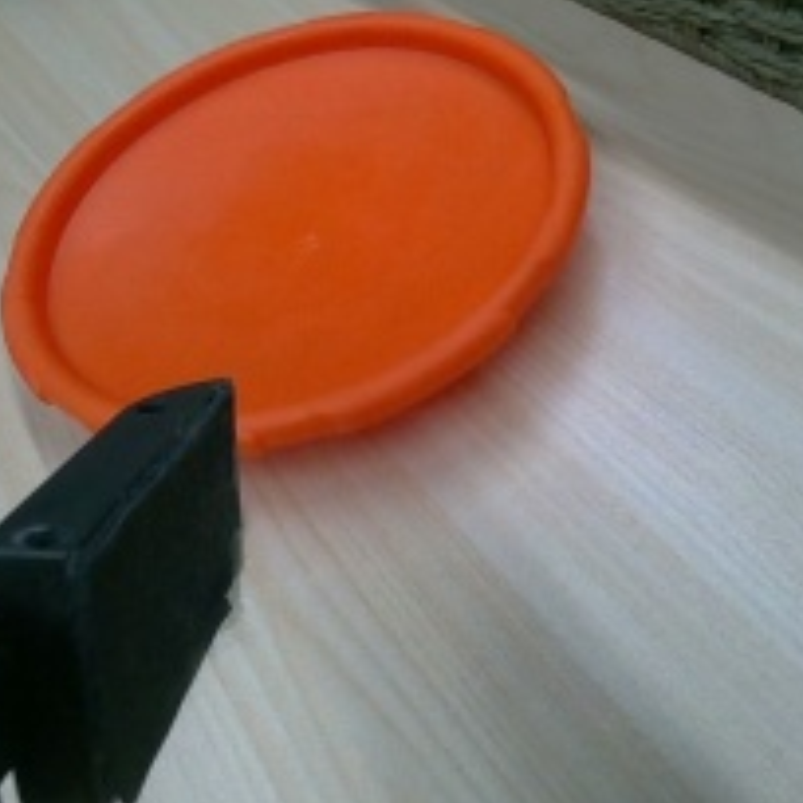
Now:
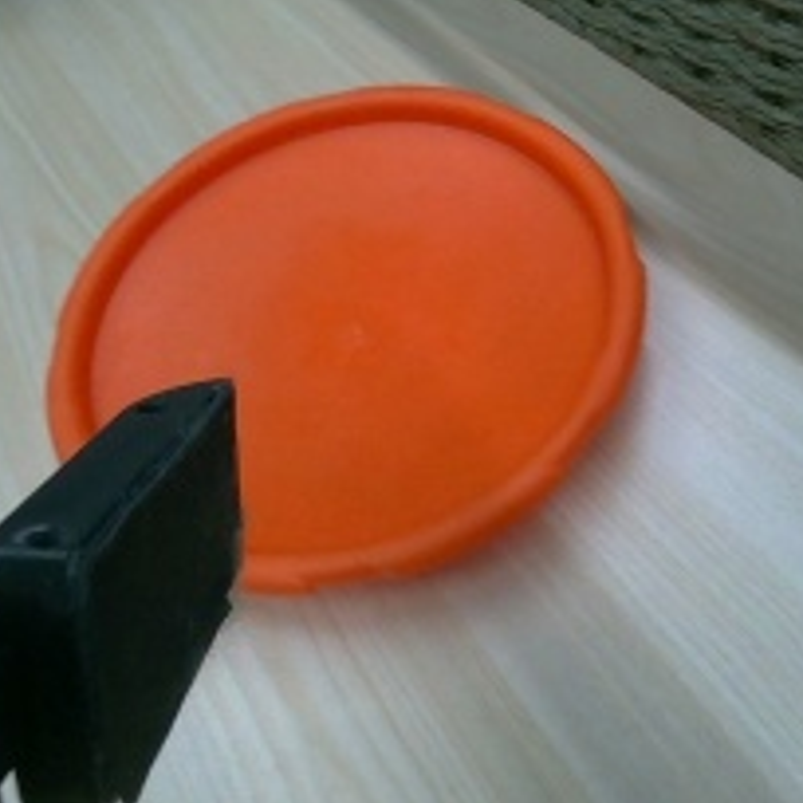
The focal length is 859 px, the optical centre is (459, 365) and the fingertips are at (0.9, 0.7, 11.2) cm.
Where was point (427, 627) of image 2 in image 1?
[384, 494]
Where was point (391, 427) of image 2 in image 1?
[344, 313]
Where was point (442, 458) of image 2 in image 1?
[395, 334]
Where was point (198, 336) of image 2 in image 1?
[155, 254]
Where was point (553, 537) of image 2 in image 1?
[508, 404]
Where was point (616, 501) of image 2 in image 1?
[570, 367]
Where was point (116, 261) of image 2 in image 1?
[71, 191]
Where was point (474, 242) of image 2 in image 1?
[424, 147]
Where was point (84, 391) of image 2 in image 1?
[42, 311]
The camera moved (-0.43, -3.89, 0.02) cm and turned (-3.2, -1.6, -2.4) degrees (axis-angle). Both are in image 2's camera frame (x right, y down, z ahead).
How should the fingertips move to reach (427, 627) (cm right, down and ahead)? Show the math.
Match in image 1: (384, 494)
Lens distortion: small
Corrected for the turn = (384, 494) rotated by (3.2, 1.6, 2.4) degrees = (404, 442)
Parallax in y = 442 - 627 = -185 px
Pixels from centre = 442 - 365 = 77 px
Depth = (focal length * move down - pixels from centre * move ahead) / parallax = (859 * (-3.89) - 77 * 0.02) / (-185) = (-3341.51 - 1.54) / (-185) = -3343.05 / (-185) = 18.1 cm
Right of the camera = (x - centre x) * depth / focal length = (427 - 459) * 18.1 / 859 = -0.7 cm
Down from the camera = (y - centre y) * depth / focal length = (627 - 365) * 18.1 / 859 = 5.5 cm
From the fingertips = (right, down, depth) - fingertips = (-0.7, 5.5, 18.1) - (0.9, 0.7, 11.2) = (-1.6, 4.8, 6.9) cm
Would the fingertips close on that exact spot? no
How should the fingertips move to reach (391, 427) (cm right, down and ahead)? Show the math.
Match in image 1: (344, 313)
Lens distortion: small
Corrected for the turn = (344, 313) rotated by (3.2, 1.6, 2.4) degrees = (371, 261)
Parallax in y = 261 - 427 = -166 px
Pixels from centre = 261 - 365 = -104 px
Depth = (focal length * move down - pixels from centre * move ahead) / parallax = (859 * (-3.89) - (-104) * 0.02) / (-166) = (-3341.51 - (-2.08)) / (-166) = -3339.43 / (-166) = 20.1 cm
Right of the camera = (x - centre x) * depth / focal length = (391 - 459) * 20.1 / 859 = -1.6 cm
Down from the camera = (y - centre y) * depth / focal length = (427 - 365) * 20.1 / 859 = 1.5 cm
From the fingertips = (right, down, depth) - fingertips = (-1.6, 1.5, 20.1) - (0.9, 0.7, 11.2) = (-2.5, 0.8, 8.9) cm
Would the fingertips close on that exact spot? no
